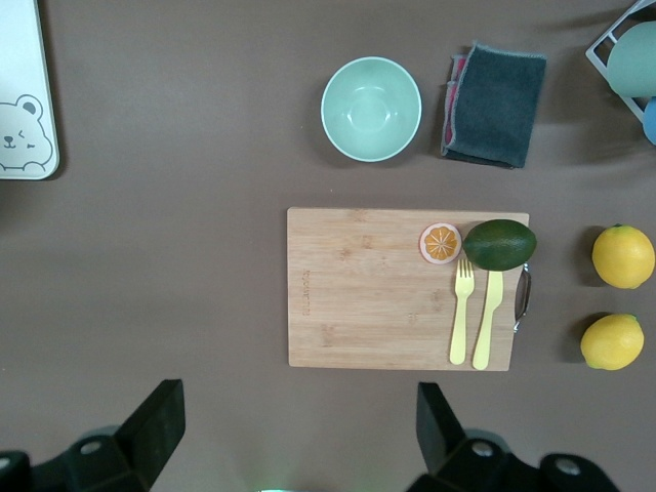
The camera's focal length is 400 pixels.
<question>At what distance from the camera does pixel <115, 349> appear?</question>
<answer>0.608 meters</answer>
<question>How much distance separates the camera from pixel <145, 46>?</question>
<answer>0.512 meters</answer>
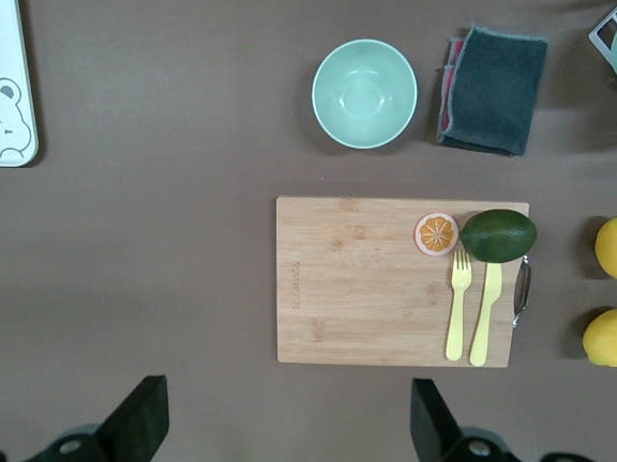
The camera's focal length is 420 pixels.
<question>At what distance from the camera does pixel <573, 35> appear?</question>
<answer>0.495 meters</answer>
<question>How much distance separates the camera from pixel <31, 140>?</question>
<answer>0.554 meters</answer>
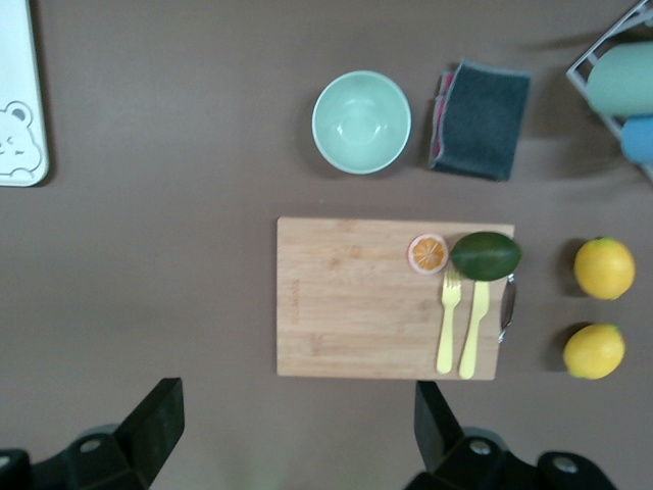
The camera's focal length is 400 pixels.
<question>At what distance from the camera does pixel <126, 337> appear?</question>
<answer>0.592 meters</answer>
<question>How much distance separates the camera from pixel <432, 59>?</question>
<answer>0.515 meters</answer>
